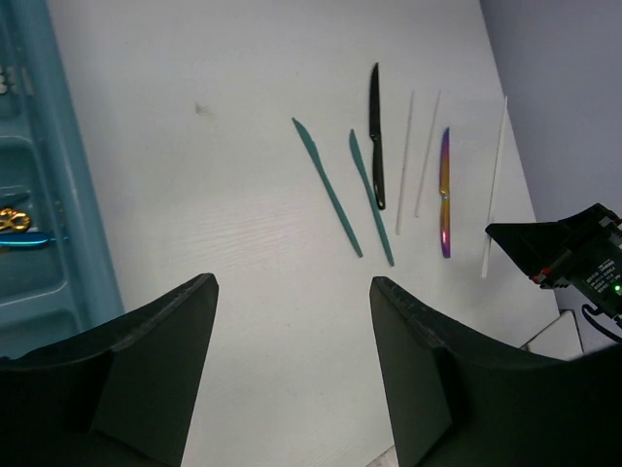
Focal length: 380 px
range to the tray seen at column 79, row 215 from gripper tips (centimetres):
17.0
